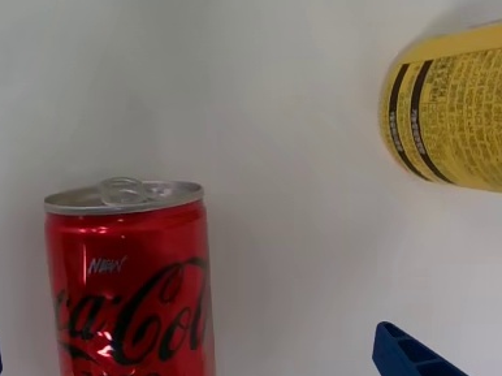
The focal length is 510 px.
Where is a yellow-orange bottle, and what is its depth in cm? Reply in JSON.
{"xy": [445, 106], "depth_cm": 17.7}
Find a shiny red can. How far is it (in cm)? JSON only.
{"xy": [135, 350], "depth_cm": 14.8}
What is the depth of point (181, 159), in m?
0.197
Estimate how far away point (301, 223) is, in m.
0.214
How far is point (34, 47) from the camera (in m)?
0.178
